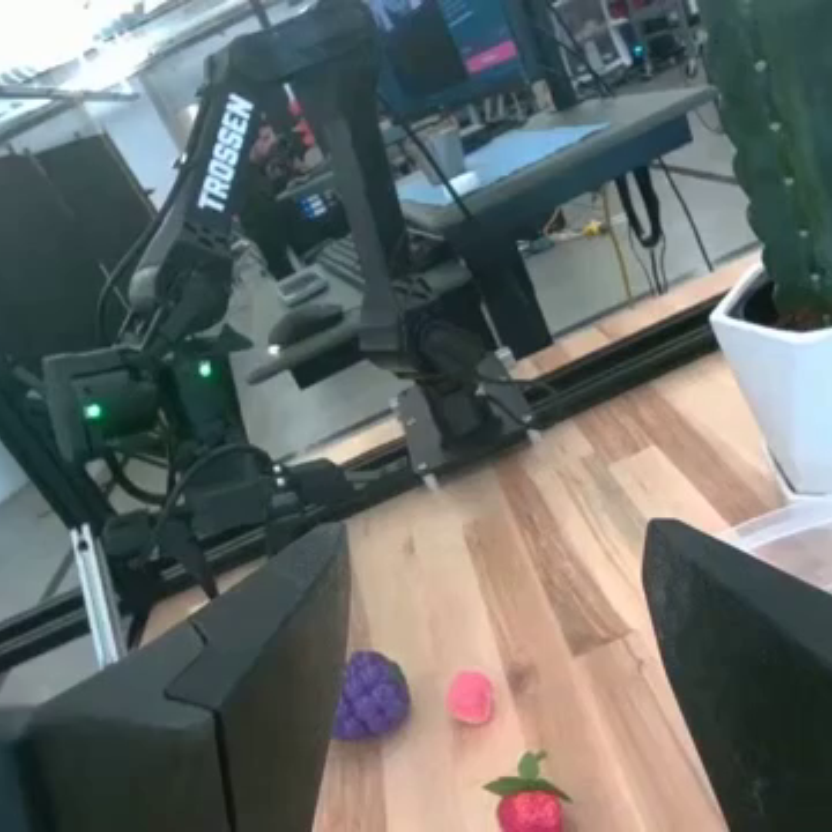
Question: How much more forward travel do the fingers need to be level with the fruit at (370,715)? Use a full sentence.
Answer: The remaining forward travel before the fingers are even with the fruit at (370,715) is 269 mm.

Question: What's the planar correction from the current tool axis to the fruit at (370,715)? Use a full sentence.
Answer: Depth aside, aligning with the fruit at (370,715) needs a move of 46 mm left and 272 mm down.

